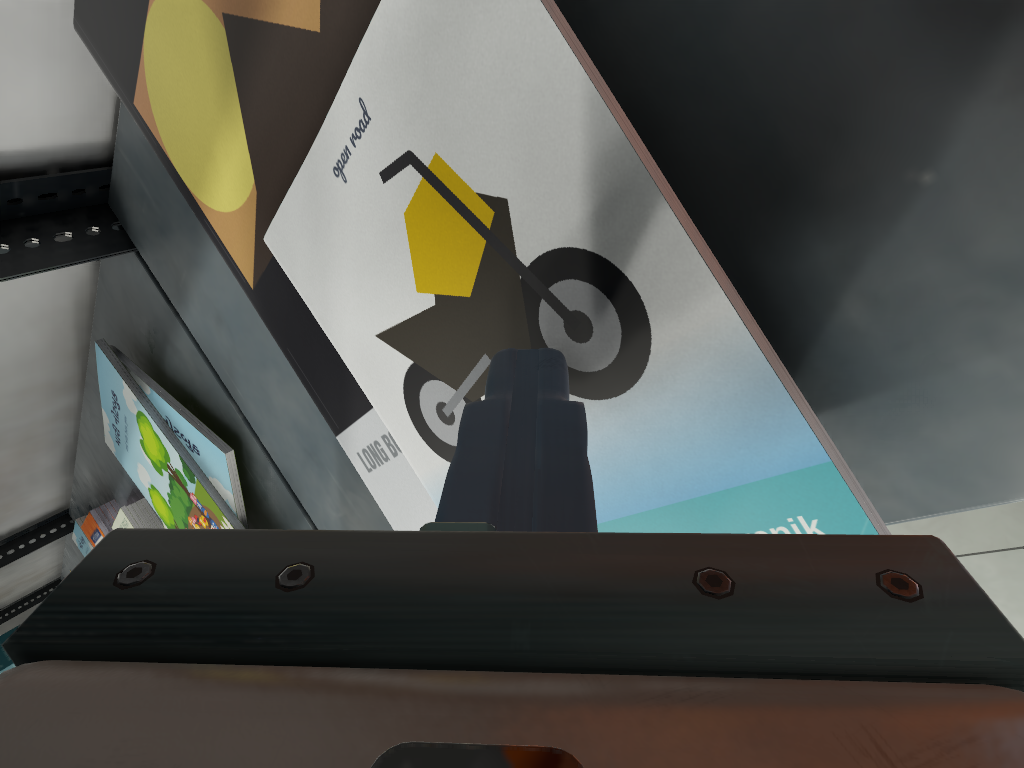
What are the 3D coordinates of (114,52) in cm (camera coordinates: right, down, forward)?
(-18.1, -15.1, 26.5)

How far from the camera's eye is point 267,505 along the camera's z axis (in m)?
0.494

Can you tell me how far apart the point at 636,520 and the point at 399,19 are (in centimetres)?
15.4

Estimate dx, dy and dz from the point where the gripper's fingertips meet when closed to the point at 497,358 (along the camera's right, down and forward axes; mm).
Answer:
(-9, -6, -10)

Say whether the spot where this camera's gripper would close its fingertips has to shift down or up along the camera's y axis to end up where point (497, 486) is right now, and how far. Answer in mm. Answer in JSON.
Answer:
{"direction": "down", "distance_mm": 20}

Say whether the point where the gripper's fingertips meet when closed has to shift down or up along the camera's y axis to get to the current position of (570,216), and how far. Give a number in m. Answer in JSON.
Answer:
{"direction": "up", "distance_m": 0.041}

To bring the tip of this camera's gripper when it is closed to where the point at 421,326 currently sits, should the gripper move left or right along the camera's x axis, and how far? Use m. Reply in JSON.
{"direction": "left", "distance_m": 0.036}

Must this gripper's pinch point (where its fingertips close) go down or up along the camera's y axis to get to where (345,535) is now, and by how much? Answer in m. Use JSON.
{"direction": "down", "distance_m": 0.021}

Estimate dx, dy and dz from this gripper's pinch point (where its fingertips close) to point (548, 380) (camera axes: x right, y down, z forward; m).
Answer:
(0.004, 0.000, -0.023)

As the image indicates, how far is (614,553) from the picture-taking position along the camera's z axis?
0.073 m

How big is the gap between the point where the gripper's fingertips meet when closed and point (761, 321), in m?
0.072

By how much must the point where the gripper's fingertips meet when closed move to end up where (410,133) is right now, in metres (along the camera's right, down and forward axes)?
(-0.034, -0.071, 0.004)

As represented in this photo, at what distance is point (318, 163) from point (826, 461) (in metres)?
0.179

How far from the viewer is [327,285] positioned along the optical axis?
0.738 ft

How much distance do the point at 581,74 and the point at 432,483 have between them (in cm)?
16.0

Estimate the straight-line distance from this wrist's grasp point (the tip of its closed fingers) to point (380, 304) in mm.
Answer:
75

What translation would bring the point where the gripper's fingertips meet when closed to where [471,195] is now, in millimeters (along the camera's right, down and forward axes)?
(-16, -52, 0)

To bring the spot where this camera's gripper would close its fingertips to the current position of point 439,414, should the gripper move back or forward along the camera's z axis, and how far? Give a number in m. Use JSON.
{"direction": "forward", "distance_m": 0.051}

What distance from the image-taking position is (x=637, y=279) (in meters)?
0.142

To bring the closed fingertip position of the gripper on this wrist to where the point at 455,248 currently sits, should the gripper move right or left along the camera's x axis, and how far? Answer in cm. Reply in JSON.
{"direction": "left", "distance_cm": 2.2}
